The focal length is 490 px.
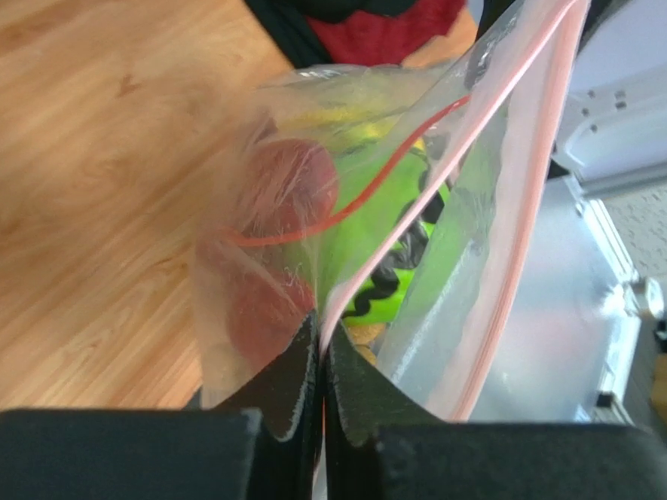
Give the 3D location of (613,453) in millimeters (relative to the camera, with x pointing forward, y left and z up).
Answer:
(32, -19, -14)

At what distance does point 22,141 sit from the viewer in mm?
322

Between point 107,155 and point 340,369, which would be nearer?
point 340,369

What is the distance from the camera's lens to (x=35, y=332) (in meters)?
0.310

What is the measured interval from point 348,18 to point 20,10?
0.957 feet

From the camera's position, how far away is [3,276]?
30.3cm

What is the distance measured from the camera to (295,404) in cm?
8.1

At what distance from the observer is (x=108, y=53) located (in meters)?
0.368

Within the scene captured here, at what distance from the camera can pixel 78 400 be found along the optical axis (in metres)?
0.321

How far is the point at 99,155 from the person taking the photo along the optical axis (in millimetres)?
353

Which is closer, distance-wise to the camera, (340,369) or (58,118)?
(340,369)

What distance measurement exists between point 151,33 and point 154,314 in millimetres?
225

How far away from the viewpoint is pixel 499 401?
619 mm

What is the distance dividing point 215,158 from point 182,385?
7.35 inches

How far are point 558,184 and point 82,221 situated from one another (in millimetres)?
728

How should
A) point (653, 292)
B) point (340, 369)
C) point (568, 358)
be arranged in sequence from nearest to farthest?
1. point (340, 369)
2. point (568, 358)
3. point (653, 292)

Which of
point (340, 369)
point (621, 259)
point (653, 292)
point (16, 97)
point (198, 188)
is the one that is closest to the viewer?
point (340, 369)

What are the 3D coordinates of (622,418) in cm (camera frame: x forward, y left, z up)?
(78.7, -46.8, -27.3)

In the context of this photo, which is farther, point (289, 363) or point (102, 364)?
point (102, 364)

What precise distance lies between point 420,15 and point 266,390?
0.601 m

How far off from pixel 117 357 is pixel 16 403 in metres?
0.065

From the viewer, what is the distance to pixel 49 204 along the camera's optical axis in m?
0.327

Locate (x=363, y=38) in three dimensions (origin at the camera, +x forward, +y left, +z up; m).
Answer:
(0.518, -0.031, 0.223)
